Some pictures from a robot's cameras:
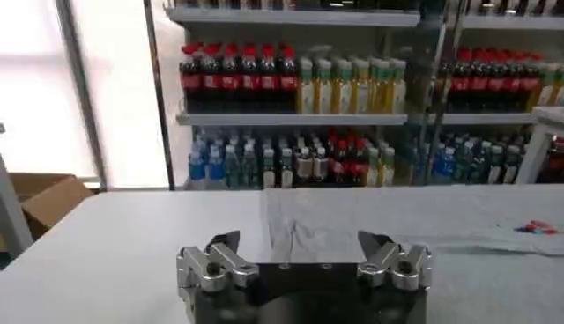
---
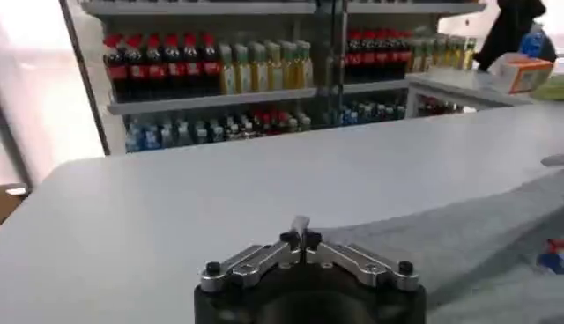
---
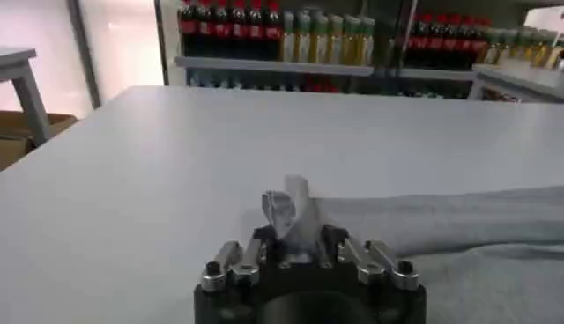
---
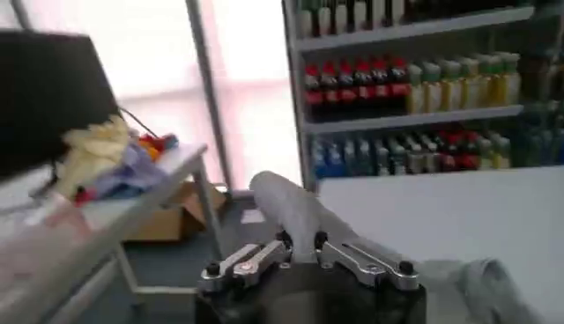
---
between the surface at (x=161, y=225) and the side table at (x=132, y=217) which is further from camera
the surface at (x=161, y=225)

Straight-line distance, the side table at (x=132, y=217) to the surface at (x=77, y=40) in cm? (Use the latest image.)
65.7cm

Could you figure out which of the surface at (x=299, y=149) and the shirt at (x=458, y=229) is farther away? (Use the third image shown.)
the surface at (x=299, y=149)

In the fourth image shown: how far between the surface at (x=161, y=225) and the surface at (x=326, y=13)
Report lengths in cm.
152.2cm

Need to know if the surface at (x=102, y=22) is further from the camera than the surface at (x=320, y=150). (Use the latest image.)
yes

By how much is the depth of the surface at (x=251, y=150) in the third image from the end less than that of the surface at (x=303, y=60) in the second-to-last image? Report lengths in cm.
77.2cm

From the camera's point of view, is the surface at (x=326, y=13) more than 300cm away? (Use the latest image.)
no

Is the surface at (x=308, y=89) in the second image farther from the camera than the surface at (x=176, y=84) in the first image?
yes

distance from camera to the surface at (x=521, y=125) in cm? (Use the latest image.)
120.3cm

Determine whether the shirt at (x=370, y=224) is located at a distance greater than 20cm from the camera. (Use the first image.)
yes

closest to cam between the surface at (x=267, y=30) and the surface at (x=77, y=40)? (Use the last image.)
the surface at (x=77, y=40)

